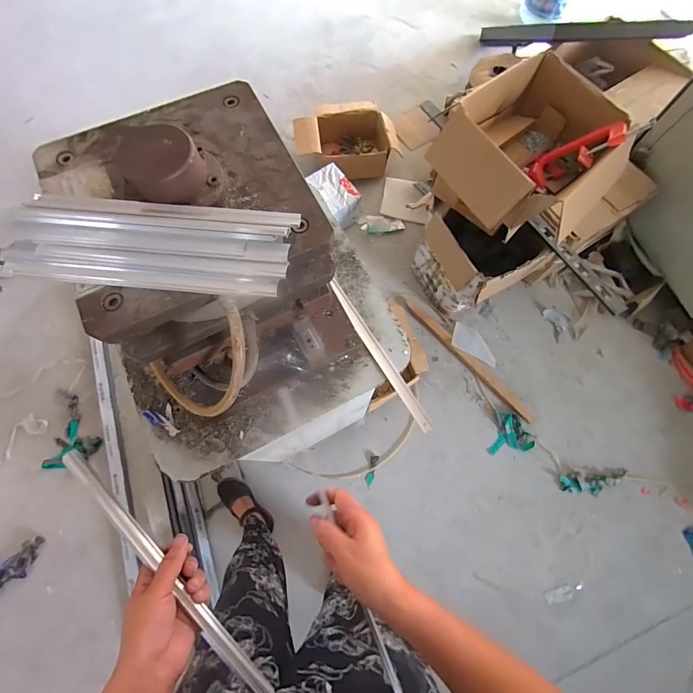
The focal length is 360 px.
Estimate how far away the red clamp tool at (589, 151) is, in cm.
100.3
